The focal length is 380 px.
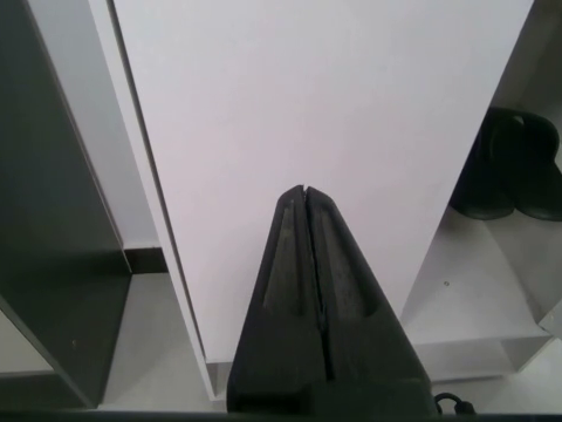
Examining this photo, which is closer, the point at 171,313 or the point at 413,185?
the point at 413,185

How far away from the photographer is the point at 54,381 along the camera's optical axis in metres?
0.466

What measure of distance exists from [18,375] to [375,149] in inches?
19.14

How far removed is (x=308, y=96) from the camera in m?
0.247

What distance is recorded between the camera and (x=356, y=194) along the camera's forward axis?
307 millimetres

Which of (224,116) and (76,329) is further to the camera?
(76,329)

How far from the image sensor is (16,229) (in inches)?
14.96

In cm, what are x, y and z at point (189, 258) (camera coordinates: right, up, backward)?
(-8.2, -4.2, -33.6)

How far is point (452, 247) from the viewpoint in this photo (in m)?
0.598

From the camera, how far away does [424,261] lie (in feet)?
1.906

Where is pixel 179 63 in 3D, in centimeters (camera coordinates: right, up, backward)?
(-6.0, 8.6, -22.5)

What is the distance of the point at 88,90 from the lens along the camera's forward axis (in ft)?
1.603

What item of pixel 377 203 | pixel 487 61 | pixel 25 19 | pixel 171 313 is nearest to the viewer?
pixel 487 61

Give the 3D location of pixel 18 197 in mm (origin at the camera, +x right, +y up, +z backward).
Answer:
(-270, 14, -385)

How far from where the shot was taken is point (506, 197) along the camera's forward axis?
38.3 centimetres

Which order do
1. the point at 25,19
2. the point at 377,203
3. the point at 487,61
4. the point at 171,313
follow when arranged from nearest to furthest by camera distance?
the point at 487,61
the point at 377,203
the point at 25,19
the point at 171,313

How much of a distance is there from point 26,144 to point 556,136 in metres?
0.573

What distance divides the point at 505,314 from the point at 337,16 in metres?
0.481

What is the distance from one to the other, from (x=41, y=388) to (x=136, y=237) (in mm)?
264

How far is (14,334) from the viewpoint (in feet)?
1.289

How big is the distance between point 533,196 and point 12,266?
520 millimetres

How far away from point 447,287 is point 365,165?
34.5cm

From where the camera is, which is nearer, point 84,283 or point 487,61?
point 487,61
